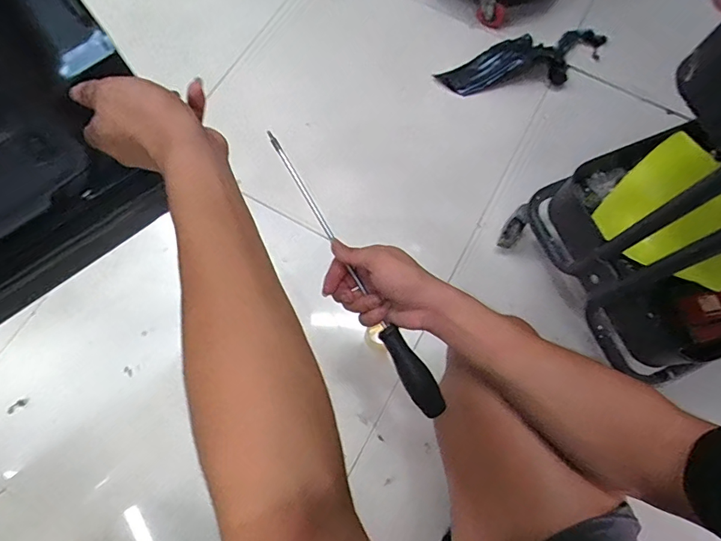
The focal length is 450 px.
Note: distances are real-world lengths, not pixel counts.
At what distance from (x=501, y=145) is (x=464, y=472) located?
2.755 feet

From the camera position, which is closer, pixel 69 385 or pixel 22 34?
pixel 22 34

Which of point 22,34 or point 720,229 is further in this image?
point 720,229

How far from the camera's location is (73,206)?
1.488ft

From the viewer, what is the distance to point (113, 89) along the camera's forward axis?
0.32 m

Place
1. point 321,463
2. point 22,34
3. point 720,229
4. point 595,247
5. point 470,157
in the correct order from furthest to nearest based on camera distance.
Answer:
point 470,157 → point 595,247 → point 720,229 → point 22,34 → point 321,463

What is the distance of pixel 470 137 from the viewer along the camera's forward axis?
1.11 metres

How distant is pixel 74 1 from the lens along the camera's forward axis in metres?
0.34

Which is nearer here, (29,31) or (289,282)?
(29,31)

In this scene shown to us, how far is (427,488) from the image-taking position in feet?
2.32

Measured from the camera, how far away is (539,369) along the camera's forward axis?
1.369 ft

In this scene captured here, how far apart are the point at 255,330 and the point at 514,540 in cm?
34.7

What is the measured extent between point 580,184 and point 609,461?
0.43m

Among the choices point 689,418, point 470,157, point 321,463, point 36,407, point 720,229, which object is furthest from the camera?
point 470,157

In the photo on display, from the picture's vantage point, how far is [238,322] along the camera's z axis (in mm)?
263

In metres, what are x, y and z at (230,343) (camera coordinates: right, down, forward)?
(-0.074, 0.042, 0.254)

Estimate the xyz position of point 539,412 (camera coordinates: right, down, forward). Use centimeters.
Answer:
(16.8, 13.3, 41.9)

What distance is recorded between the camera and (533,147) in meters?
1.08

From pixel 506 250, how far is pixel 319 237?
1.116ft

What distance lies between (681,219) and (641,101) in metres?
0.65

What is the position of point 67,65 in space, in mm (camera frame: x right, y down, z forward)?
(-230, -161, 351)

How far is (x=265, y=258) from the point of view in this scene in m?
0.32

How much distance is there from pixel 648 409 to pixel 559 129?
79.6 centimetres
